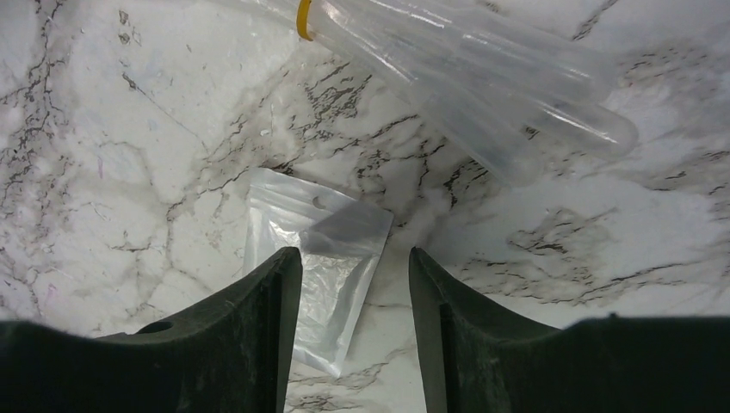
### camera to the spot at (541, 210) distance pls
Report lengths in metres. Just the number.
0.130

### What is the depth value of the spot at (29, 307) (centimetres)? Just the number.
24.7

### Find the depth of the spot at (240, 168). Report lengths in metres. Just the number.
0.153

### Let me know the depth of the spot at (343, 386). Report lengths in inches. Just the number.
8.0

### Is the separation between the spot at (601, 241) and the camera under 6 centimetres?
no

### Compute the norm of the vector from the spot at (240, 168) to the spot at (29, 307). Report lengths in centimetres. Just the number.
21.4

